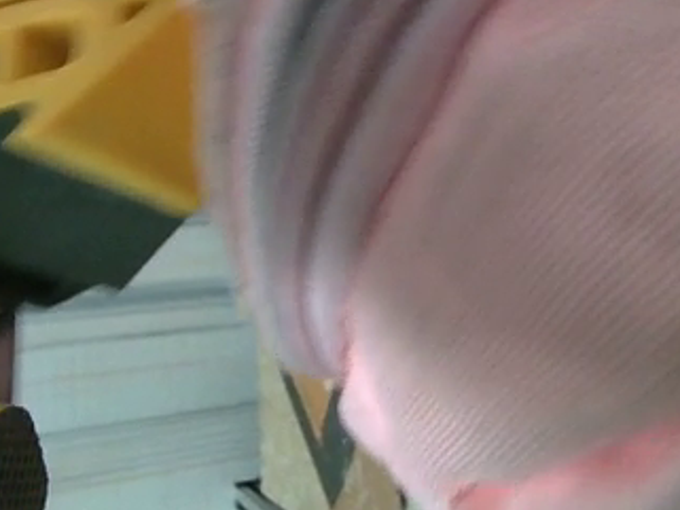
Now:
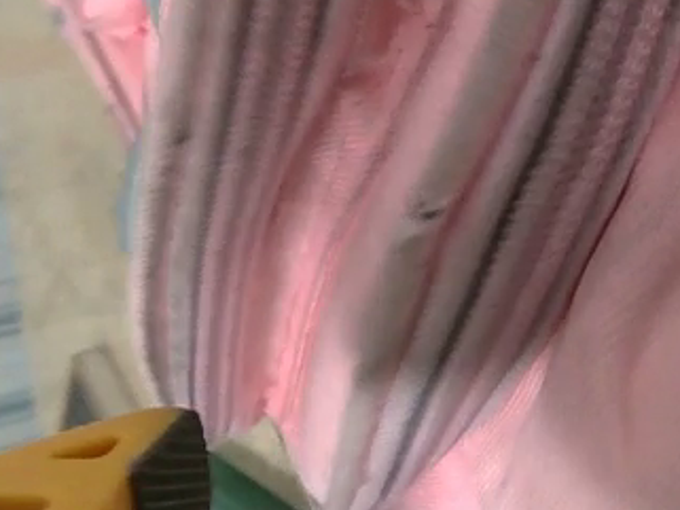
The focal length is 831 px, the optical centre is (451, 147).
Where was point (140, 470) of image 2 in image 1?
on the gripper
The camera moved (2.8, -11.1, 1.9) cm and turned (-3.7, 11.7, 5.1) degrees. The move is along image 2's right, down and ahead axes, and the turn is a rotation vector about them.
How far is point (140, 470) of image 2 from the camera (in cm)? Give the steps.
In image 1: it moves with the camera, so can't triangulate
Estimated depth: about 7.6 cm
